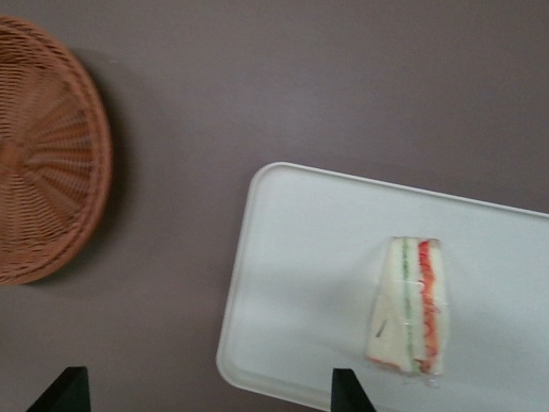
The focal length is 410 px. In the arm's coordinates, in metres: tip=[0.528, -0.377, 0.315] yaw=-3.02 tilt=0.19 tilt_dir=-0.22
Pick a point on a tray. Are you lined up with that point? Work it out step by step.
Tray: at (318, 229)
Spot straight below the gripper: (282, 259)
Error right in the picture ≈ 0.040 m
Error up in the picture ≈ 0.033 m
Picture right, in the arm's axes = (cos(yaw), sin(yaw)) = (cos(-3.02), sin(-3.02)) = (-0.993, -0.121)
Picture up, in the arm's axes = (-sin(yaw), cos(yaw)) = (0.121, -0.993)
Move = error right × picture right + error up × picture up = 0.040 × (-0.993, -0.121) + 0.033 × (0.121, -0.993) = (-0.036, -0.038) m
New position = tip + move = (0.528, -0.377) + (-0.036, -0.038) = (0.492, -0.415) m
Distance to move = √((-0.036)² + (-0.038)²) = 0.052 m
Lined up (within 0.02 m)? 0.052 ≥ 0.02, so no
